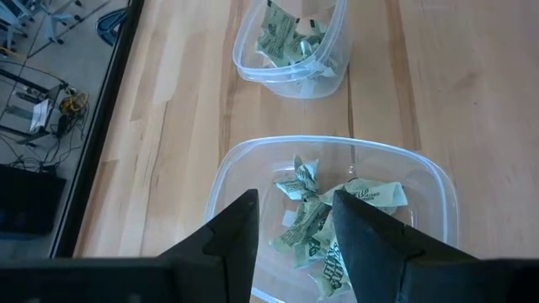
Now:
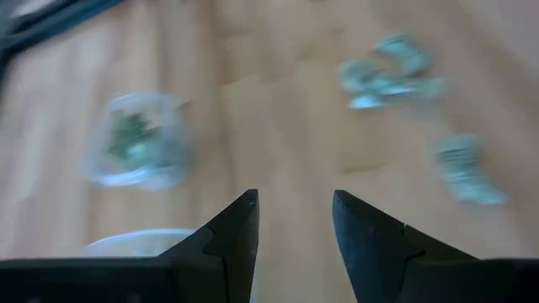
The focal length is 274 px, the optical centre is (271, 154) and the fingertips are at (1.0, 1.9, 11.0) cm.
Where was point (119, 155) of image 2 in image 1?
[269, 52]
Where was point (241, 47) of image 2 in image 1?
out of view
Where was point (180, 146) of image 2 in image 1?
[342, 47]
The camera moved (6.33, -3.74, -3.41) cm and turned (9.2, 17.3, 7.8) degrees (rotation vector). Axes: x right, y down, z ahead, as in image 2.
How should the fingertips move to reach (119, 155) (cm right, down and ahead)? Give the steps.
In image 1: (269, 52)
Lens distortion: small
Without the rotation = (269, 52) rotated by (-9.2, -17.3, -7.8) degrees = (174, 103)
Parallax in x = 174 - 119 = 55 px
Pixels from centre = 174 - 271 = -97 px
Depth = (focal length * move right - pixels from centre * move ahead) / parallax = (274 * 6.33 - (-97) * (-3.41)) / 55 = (1734.42 - 330.77) / 55 = 1403.65 / 55 = 25.5 cm
Right of the camera ~ -14.4 cm
Down from the camera ~ 0.1 cm
Offset = (right, down, depth) - fingertips = (-14.4, 0.1, 25.5) - (1.0, 1.9, 11.0) = (-15.4, -1.8, 14.5) cm
Between the fingers? no
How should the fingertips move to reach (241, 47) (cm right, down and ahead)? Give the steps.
In image 1: out of view, so can't triangulate
Depth by eye ~ 32.0 cm
Right of the camera = (x - centre x) * depth / focal length = (241 - 271) * 32.0 / 274 = -3.5 cm
Down from the camera = (y - centre y) * depth / focal length = (47 - 154) * 32.0 / 274 = -12.5 cm
Offset = (right, down, depth) - fingertips = (-3.5, -12.5, 32.0) - (1.0, 1.9, 11.0) = (-4.5, -14.4, 21.0) cm
Between the fingers? no
